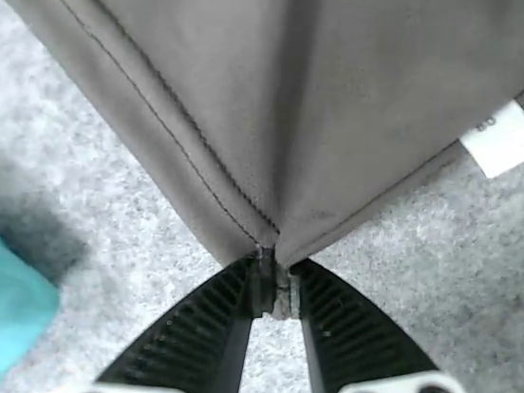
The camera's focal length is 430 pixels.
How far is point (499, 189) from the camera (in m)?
0.12
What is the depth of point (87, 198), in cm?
13.6
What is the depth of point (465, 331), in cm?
13.9
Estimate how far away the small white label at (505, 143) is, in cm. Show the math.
Actual size ≈ 1.5 cm
Edges: (488, 119), (520, 163)
Apparent size = √((520 − 488)² + (163 − 119)²) = 54 px
Distance from the camera = focal length × actual size / apparent size = 430 × 1.5 / 54 = 11.9 cm
